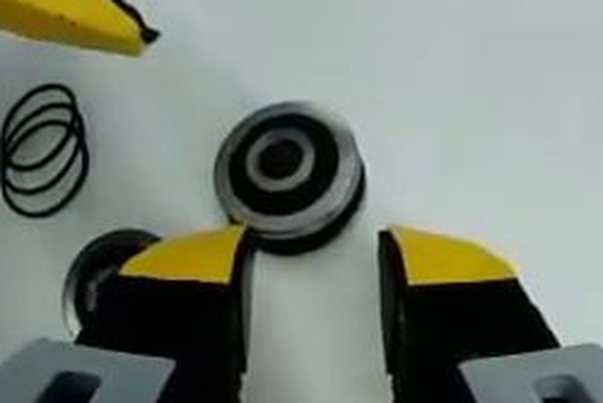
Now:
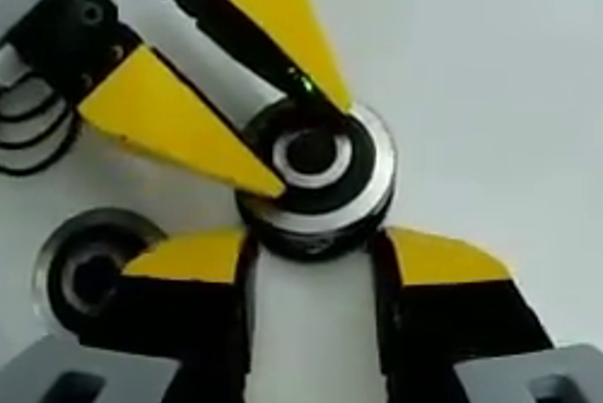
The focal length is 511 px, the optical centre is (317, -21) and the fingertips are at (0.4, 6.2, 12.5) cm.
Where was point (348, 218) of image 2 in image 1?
[318, 215]
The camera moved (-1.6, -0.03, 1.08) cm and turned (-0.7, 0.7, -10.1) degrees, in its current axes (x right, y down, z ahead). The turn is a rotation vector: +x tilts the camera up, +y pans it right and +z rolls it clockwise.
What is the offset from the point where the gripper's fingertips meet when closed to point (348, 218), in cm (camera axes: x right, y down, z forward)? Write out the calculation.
In image 1: (318, 215)
Lens distortion: large, but it mostly cancels out here
With the camera's turn undone = (318, 215) rotated by (0.7, -0.7, 10.1) degrees = (271, 204)
Disparity in x = 271 - 348 = -77 px
Pixels from centre = 271 - 317 = -46 px
Depth = (focal length * move right - pixels from centre * move ahead) / disparity = (511 * (-1.6) - (-46) * 1.08) / (-77) = (-817.6 - (-49.68)) / (-77) = -767.92 / (-77) = 10.0 cm
Right of the camera: about 0.6 cm
Down from the camera: about 5.1 cm
Offset = (right, down, depth) - fingertips = (0.6, 5.1, 10.0) - (0.4, 6.2, 12.5) = (0.2, -1.1, -2.5) cm
Would the fingertips close on that exact spot? maybe
